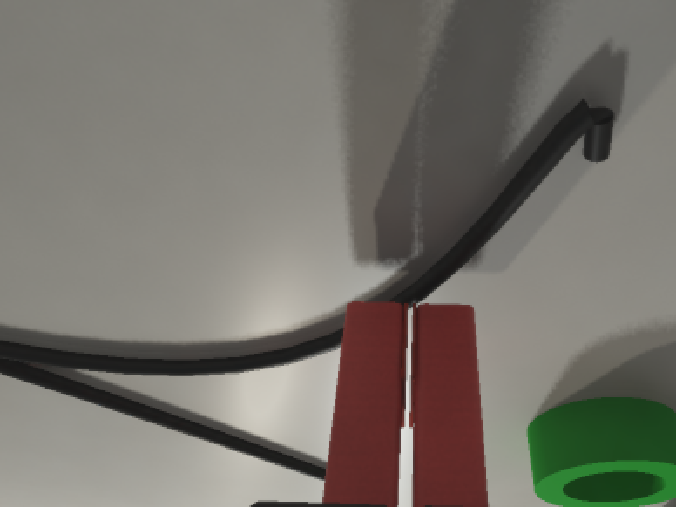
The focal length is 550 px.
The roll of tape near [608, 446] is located 3 inches from the end effector's fingertips.
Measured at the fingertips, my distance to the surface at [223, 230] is 2 inches.
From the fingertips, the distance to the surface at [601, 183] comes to 2 inches.
